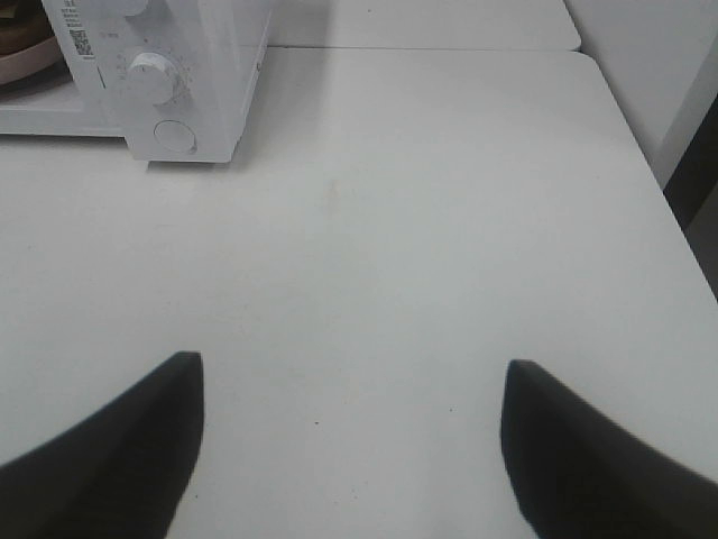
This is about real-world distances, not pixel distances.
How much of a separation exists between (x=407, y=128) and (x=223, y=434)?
1.156ft

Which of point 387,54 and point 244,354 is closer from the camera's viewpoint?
point 244,354

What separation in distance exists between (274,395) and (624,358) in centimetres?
24.5

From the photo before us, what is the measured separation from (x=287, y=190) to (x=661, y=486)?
464 millimetres

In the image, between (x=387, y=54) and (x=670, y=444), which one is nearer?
(x=670, y=444)

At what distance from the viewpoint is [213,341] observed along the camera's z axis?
1.343ft

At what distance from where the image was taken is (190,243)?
18.73 inches

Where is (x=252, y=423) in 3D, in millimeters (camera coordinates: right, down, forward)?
(-69, 114, 367)

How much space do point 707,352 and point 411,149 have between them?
0.989 feet

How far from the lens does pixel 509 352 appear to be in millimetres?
400

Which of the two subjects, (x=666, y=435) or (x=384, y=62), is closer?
(x=666, y=435)

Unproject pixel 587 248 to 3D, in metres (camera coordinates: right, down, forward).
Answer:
(0.188, 0.000, 0.464)

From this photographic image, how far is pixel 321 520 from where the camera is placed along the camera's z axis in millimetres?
326

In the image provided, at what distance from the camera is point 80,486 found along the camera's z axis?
2.85 inches

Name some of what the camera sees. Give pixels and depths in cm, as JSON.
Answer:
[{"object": "plate", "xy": [28, 61], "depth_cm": 52.2}]

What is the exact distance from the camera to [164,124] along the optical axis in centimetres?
49.2

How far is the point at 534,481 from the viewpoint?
0.338ft

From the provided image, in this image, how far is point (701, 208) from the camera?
55.5 cm
